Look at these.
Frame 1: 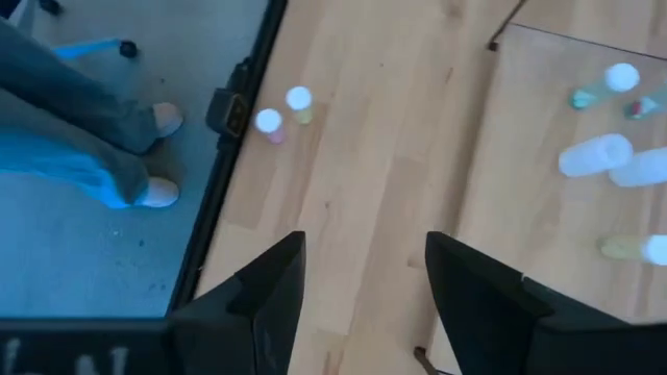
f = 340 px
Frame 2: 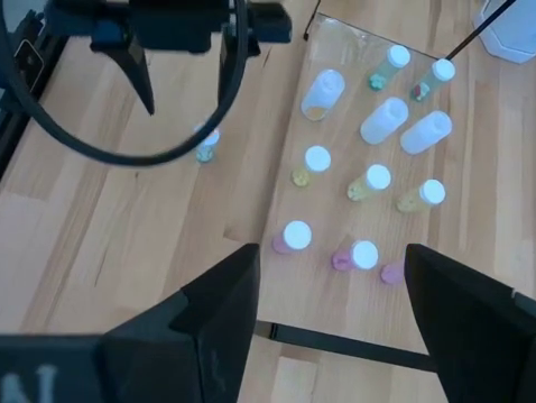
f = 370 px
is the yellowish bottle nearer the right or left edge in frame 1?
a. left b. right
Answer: b
